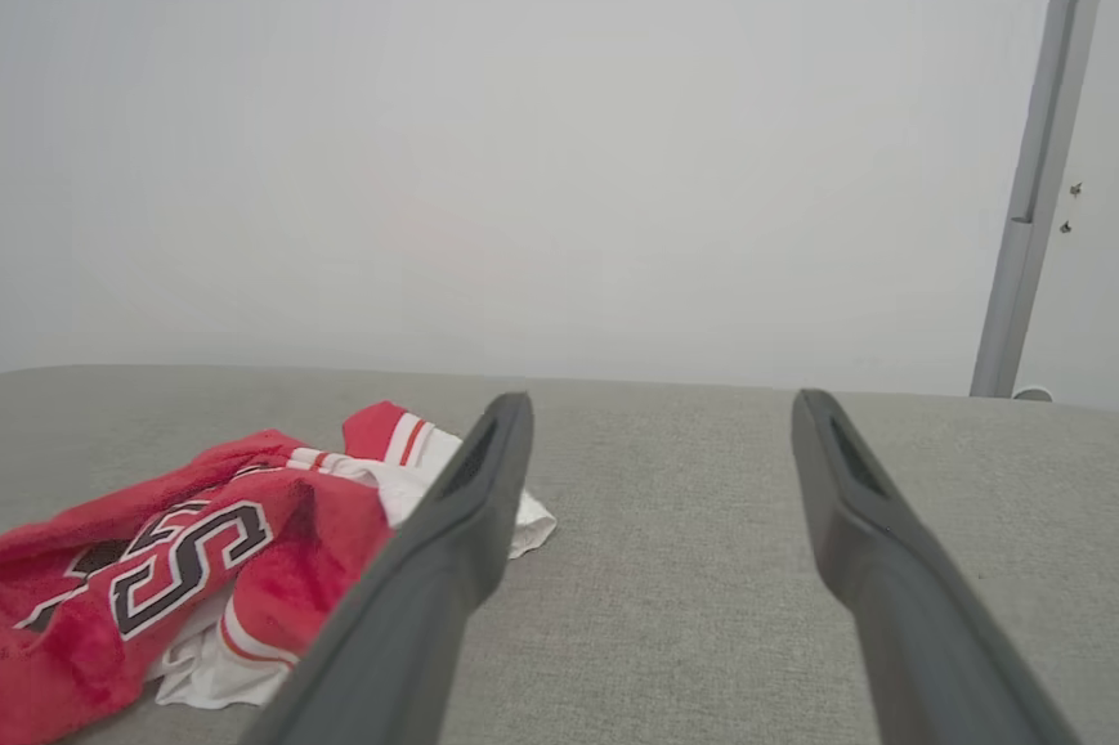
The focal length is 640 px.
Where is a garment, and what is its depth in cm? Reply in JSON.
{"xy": [182, 579], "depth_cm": 24.1}
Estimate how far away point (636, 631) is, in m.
0.284
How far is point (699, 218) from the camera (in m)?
0.622
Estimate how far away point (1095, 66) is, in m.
0.587
